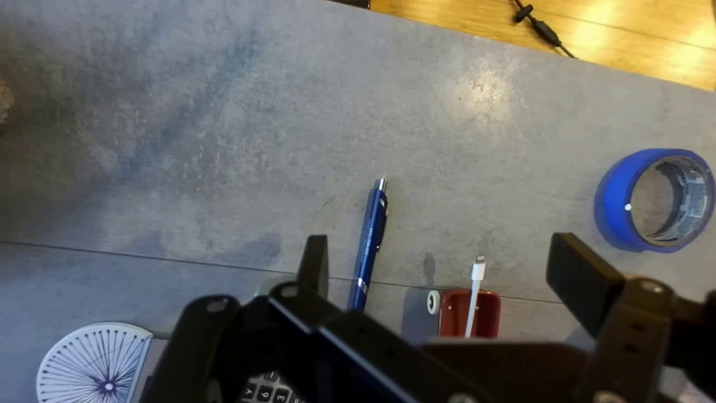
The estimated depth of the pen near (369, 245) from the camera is 0.344 meters.
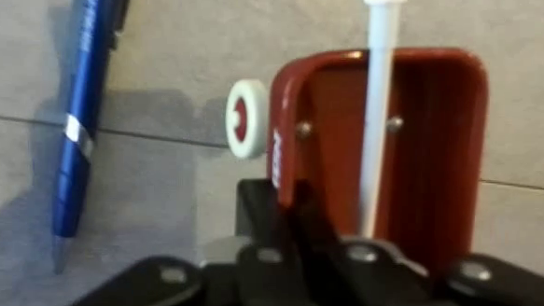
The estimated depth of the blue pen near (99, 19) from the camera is 0.215 meters.
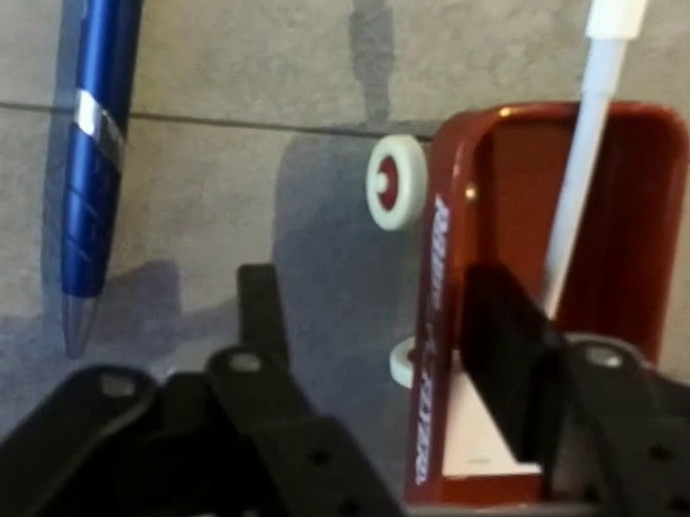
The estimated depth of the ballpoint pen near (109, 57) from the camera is 0.158 meters.
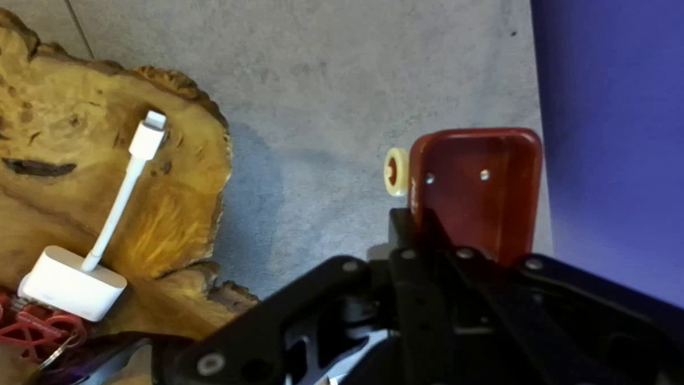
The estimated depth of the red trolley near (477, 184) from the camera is 0.161 meters.
